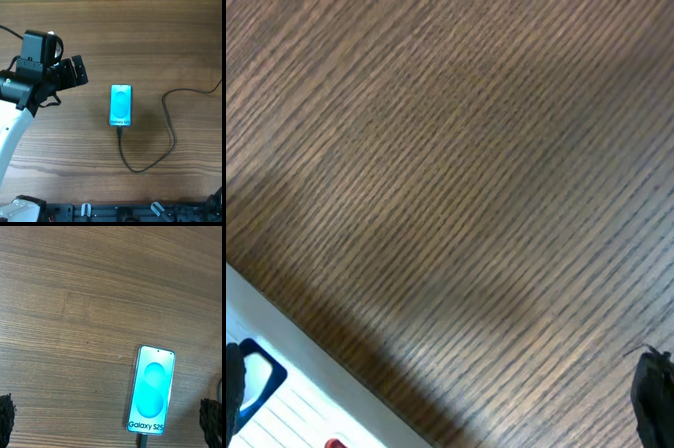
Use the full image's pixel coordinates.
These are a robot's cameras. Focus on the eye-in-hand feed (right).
**Question:** Say whether the arm needs to shift left or right to align with the blue-framed switch at x=259, y=372.
A) left
B) right
**Answer:** A

**Question:** Should the arm shift up or down, in the image from its camera, to be aimed at the blue-framed switch at x=259, y=372?
A) up
B) down
**Answer:** B

